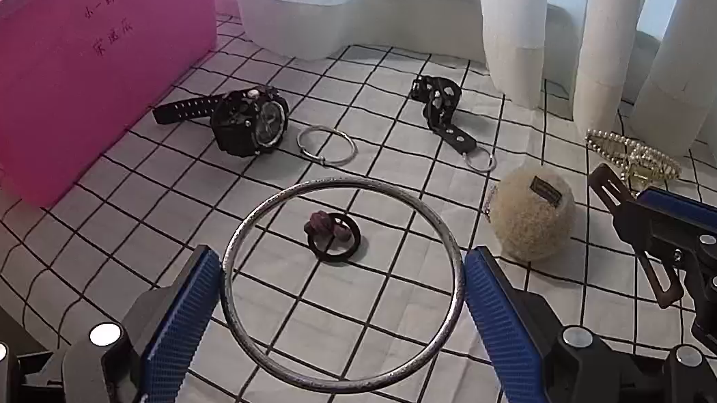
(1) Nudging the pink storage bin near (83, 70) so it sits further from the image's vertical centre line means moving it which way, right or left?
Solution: Left.
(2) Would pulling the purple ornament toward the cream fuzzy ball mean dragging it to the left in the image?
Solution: No.
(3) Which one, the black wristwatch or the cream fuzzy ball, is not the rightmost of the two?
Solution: The black wristwatch.
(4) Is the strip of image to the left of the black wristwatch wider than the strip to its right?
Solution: No.
